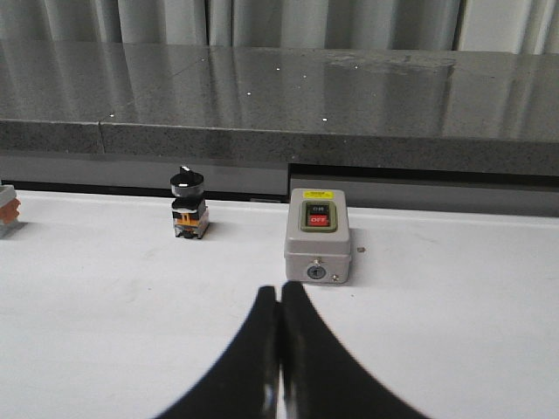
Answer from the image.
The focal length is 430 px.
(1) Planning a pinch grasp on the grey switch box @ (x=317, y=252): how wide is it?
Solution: roughly 5.6 centimetres
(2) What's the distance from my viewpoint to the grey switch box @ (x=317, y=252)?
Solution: roughly 38.1 centimetres
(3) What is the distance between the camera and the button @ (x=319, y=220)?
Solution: roughly 39.8 centimetres
